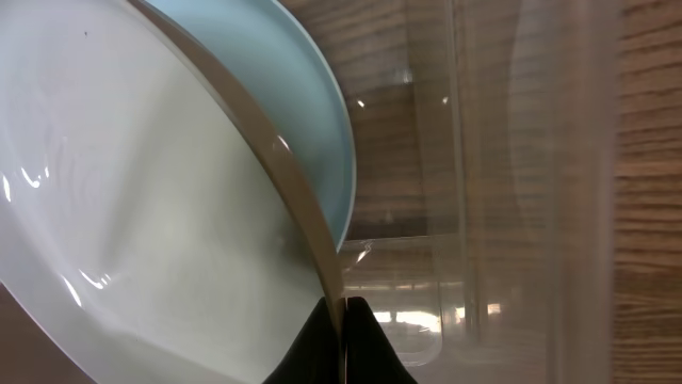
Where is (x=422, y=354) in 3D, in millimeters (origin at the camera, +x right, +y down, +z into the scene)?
(51, 98, 206)

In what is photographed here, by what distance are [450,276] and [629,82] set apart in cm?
12.5

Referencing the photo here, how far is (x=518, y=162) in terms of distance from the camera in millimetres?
172

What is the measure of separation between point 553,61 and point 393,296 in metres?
0.14

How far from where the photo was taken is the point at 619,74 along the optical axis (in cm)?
15.5

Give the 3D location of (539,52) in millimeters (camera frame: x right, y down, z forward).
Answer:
(94, -64, 160)

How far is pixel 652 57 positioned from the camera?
0.497 ft

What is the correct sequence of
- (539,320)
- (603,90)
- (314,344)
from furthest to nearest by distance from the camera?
(539,320)
(603,90)
(314,344)

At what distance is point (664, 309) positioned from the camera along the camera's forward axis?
6.81 inches

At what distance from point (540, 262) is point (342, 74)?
143 millimetres

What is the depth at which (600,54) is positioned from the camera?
15.5 cm

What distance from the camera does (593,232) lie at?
0.564 feet

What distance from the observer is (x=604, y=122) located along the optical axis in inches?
6.33

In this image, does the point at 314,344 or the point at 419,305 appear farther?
the point at 419,305

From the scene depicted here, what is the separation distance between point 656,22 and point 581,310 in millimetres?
140

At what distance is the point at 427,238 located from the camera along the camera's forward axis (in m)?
0.19

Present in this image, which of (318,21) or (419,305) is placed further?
(419,305)
